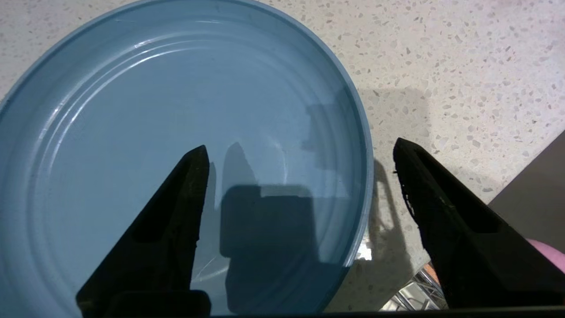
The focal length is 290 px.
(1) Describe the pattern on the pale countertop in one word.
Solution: Speckled
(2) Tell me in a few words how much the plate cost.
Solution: Can't tell from the photo.
(3) Quick check: how far is the light-blue plate at pixel 176,132 from the point at 228,150 in meters?
Solution: About 0.034 m apart.
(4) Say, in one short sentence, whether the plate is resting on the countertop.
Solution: Yes, the plate is resting on the countertop.
